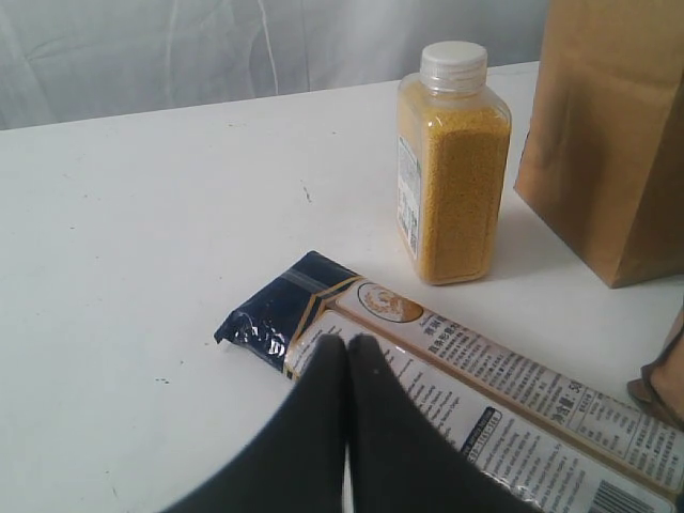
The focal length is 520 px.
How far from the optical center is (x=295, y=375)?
0.31m

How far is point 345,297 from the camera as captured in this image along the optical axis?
1.088 ft

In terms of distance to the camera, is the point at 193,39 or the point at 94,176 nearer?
the point at 94,176

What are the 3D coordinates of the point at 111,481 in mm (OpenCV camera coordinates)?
(-119, 130, 277)

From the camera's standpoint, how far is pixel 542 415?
0.26 m

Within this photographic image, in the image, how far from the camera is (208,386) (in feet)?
1.05

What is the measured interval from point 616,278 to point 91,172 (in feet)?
1.62

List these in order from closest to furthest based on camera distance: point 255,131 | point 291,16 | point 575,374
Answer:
point 575,374
point 255,131
point 291,16

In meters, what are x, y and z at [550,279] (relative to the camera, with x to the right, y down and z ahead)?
(0.150, 0.033, 0.377)

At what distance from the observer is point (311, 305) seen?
32.7 cm

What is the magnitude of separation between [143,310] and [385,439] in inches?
13.15

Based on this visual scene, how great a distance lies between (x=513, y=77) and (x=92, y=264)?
0.56 m

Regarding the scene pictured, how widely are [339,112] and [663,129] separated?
16.03 inches

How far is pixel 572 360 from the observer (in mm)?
318

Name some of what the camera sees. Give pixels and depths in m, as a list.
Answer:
- noodle packet (481, 395): 0.267 m
- bottle (452, 161): 0.310 m

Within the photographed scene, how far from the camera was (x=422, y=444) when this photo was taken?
75mm

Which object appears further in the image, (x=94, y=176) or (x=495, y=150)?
(x=94, y=176)

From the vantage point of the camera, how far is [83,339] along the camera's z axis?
35.6 centimetres
